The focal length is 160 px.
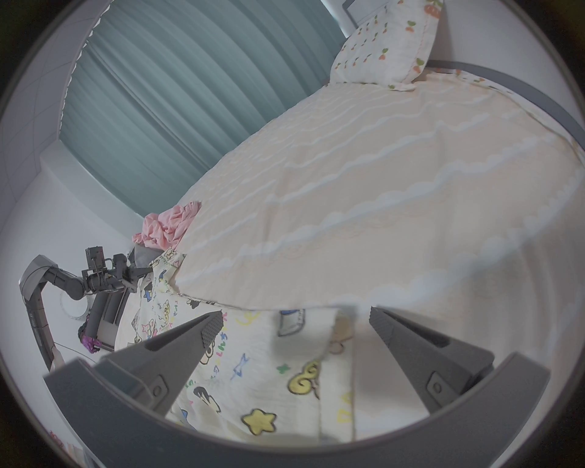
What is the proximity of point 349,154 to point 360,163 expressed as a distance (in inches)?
1.34

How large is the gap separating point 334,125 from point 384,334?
0.352 metres

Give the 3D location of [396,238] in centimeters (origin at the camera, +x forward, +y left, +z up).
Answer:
(10.4, -7.7, -0.3)

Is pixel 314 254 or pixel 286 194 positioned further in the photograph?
pixel 286 194

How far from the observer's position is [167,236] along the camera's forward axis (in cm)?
45.6

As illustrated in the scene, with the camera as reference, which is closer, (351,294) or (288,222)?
(351,294)

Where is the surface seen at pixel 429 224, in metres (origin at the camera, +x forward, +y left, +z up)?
(0.093, -0.100, 0.007)

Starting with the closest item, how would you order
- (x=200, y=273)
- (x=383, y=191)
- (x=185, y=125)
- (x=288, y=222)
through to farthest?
(x=383, y=191) < (x=288, y=222) < (x=200, y=273) < (x=185, y=125)

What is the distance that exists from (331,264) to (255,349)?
0.098 metres

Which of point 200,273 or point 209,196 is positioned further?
point 209,196

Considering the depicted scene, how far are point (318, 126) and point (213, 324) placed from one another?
1.343ft

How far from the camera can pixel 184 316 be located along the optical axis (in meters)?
0.189

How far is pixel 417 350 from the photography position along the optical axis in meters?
0.045

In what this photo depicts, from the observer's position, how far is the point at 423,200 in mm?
103

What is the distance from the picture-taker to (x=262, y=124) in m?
1.192

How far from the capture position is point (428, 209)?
0.098 metres

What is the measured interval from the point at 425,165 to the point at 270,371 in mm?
227

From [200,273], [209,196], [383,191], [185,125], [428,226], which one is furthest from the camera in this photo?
[185,125]

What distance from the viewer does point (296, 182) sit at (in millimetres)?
225

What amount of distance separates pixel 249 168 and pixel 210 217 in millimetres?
178

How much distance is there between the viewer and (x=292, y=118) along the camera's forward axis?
0.557m

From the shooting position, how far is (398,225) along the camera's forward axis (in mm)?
108

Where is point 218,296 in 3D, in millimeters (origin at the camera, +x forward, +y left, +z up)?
(185, 95, -79)
